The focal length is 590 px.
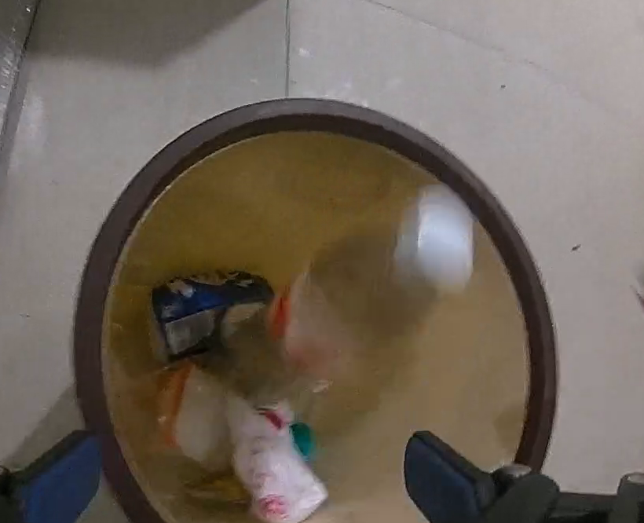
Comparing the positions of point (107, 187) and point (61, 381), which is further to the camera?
point (107, 187)

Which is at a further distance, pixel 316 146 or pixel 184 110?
pixel 184 110

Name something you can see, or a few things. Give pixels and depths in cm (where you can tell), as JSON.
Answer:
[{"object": "crumpled white wrapper", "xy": [277, 471], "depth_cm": 38.0}, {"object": "blue-and-white carton", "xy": [203, 319], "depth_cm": 43.8}, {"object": "blurred clear bottle", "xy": [331, 312]}, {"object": "round bin", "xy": [96, 298], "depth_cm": 21.8}]

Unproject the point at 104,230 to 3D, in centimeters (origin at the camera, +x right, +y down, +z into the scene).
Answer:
(-8.8, -1.3, 22.7)

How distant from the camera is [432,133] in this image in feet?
2.237

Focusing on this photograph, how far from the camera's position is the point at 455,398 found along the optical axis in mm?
357

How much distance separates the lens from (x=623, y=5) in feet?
3.470

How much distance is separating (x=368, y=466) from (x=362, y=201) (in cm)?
18.9

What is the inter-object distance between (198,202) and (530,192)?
525 millimetres

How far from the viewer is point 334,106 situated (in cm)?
29.6

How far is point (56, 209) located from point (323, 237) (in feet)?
0.807

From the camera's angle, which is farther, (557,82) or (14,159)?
(557,82)

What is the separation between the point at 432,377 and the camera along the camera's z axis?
380 millimetres

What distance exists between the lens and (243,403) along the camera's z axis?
1.379 feet

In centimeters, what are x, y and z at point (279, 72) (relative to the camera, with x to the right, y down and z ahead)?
(-4.2, -20.6, 61.6)

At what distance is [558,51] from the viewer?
0.865m

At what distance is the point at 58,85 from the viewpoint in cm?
50.7

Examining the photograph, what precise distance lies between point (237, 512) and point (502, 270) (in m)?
0.238
